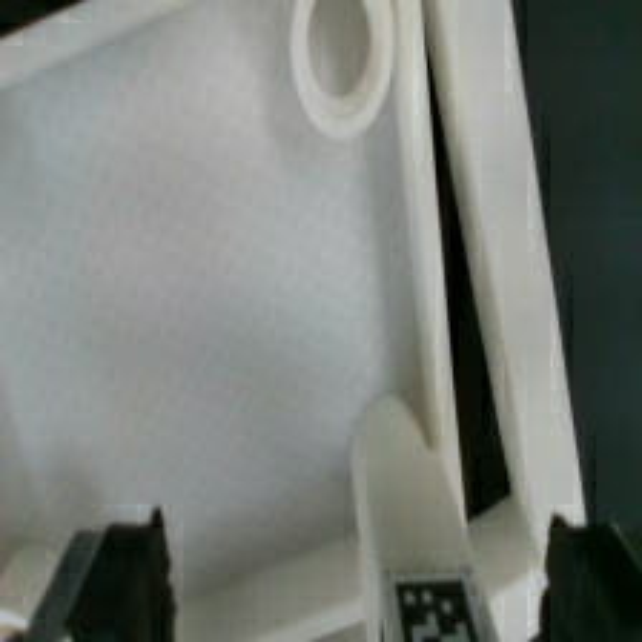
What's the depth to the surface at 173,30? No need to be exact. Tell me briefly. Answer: About 17 centimetres.
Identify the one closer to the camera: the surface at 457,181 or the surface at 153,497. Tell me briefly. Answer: The surface at 457,181, I think.
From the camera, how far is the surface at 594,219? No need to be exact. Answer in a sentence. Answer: I'd estimate 19 centimetres.
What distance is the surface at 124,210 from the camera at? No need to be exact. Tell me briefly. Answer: Looks like 18 centimetres.
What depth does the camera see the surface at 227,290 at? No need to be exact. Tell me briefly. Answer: 19 centimetres, roughly.
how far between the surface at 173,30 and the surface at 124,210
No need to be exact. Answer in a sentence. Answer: I get 4 centimetres.
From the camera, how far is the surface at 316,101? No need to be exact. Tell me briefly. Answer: Looks like 15 centimetres.
